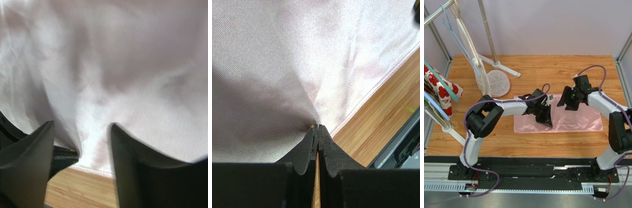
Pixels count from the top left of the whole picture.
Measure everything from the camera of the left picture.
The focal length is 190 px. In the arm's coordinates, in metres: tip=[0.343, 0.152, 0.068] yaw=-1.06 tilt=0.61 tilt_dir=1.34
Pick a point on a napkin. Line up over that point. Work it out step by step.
Napkin: at (142, 65)
Going straight down, the gripper lands at: (105, 97)
Error right in the image: about 0.033 m
Error up in the image: about 0.039 m
Image right, in the arm's axes = (cos(yaw), sin(yaw)) = (cos(-1.06), sin(-1.06)) = (0.489, -0.872)
Image up, in the arm's axes = (-sin(yaw), cos(yaw)) = (0.872, 0.489)
Move = error right * image right + error up * image up = 0.033 * (0.489, -0.872) + 0.039 * (0.872, 0.489) = (0.050, -0.010) m
Goal = tip + move = (0.343, 0.152) + (0.050, -0.010) = (0.393, 0.142) m
Length of the move = sqrt(0.050^2 + (-0.010)^2) = 0.051 m
Lined up to begin with (within 0.02 m)? 0.051 >= 0.02, so no
